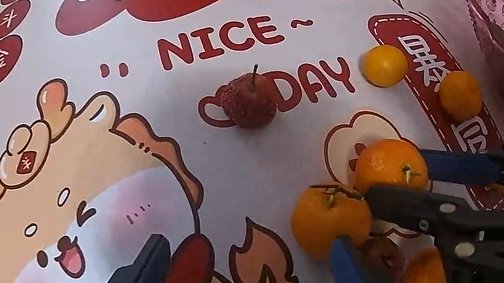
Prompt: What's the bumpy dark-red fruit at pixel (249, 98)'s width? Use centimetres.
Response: approximately 3.1 cm

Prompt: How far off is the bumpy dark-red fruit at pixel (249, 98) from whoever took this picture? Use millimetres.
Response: approximately 152 mm

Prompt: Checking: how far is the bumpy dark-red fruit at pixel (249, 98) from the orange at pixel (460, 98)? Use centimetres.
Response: approximately 16.3 cm

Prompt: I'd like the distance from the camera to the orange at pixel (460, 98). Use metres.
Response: approximately 0.171 m

